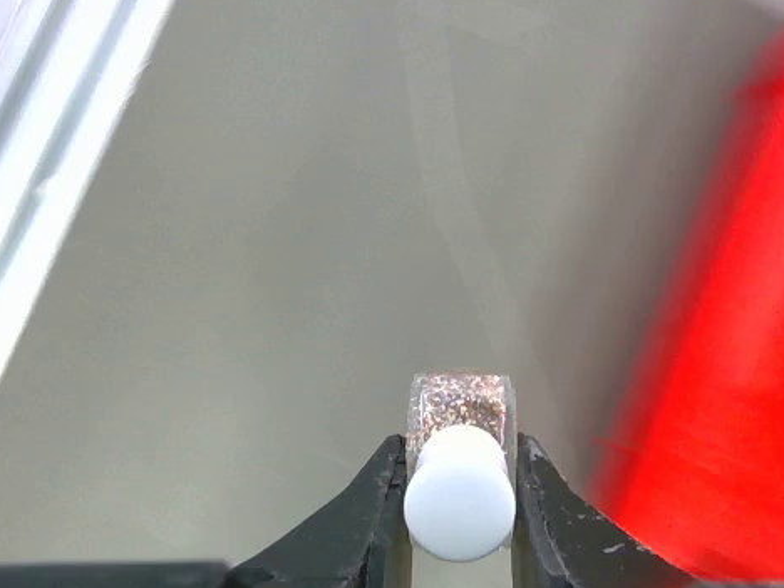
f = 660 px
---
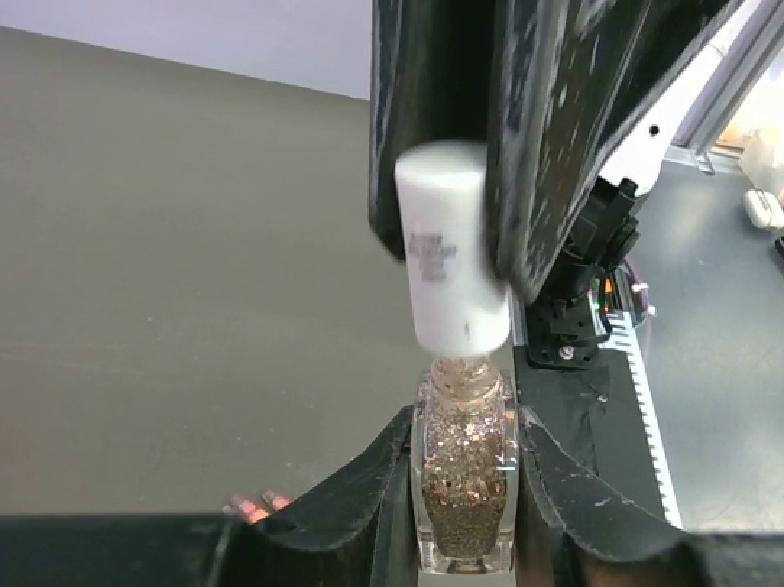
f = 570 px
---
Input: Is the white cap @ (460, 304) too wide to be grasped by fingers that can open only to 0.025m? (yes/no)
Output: No
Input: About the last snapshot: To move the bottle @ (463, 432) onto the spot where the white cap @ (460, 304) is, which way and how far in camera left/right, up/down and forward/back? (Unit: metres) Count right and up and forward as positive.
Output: (0.000, 0.022, -0.018)
